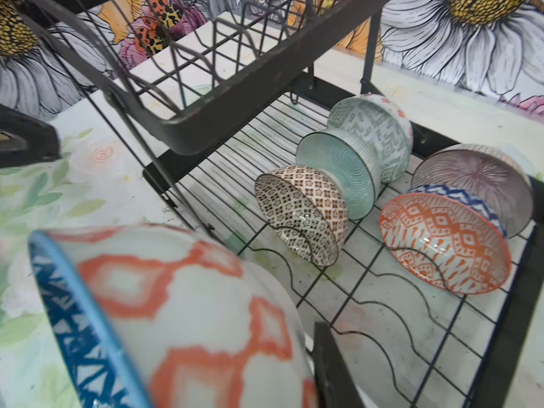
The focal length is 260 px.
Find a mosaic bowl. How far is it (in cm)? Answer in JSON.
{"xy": [293, 217], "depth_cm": 33.5}
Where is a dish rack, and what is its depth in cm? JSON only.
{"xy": [430, 344], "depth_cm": 26.9}
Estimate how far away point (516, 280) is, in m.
0.272
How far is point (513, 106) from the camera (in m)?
0.462
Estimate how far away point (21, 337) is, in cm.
30.5
